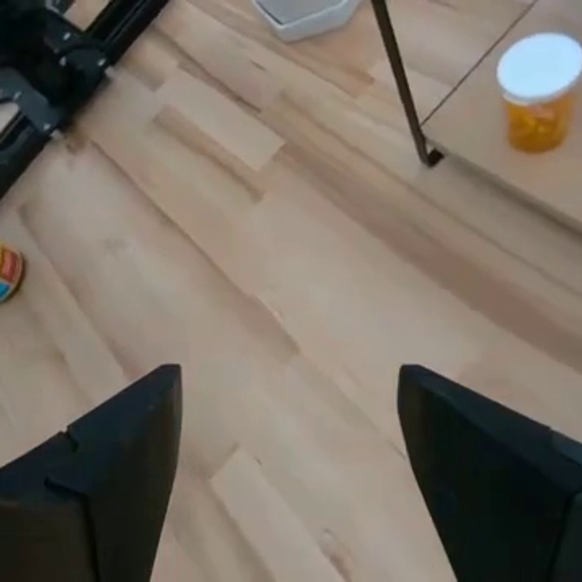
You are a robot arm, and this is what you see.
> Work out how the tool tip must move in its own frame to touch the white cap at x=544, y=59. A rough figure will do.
164 millimeters right, then 79 millimeters up, then 238 millimeters forward
